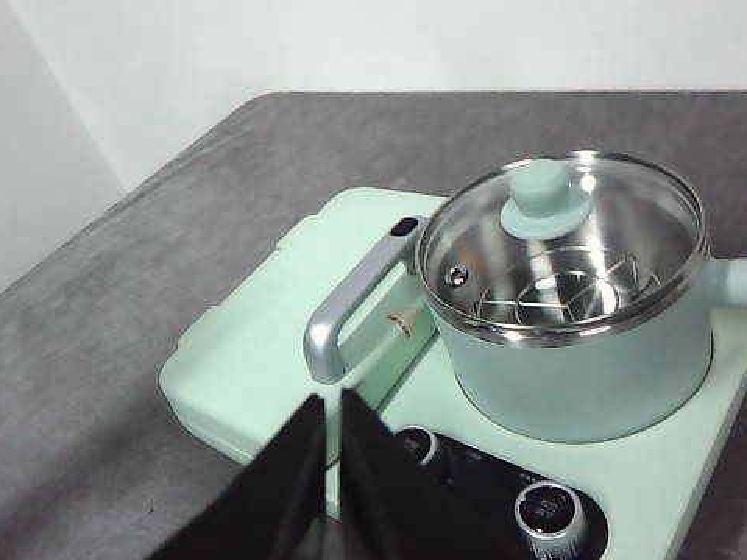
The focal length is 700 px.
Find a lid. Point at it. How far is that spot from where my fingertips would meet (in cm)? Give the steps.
Where the fingertips would meet: at (334, 416), depth ≈ 12.3 cm
Lid: at (560, 250), depth ≈ 38.3 cm
Ahead = object depth - fingertip depth = 38.3 - 12.3 = 26.0 cm
Right of the fingertips ≈ 12.5 cm
Down from the fingertips ≈ -2.8 cm
Straight-line distance = √(ahead² + right² + down²) = √(26.0² + 12.5² + (-2.8)²) = 29.0 cm
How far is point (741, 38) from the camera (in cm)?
67.1
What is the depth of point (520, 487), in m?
0.381
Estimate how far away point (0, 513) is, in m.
0.587
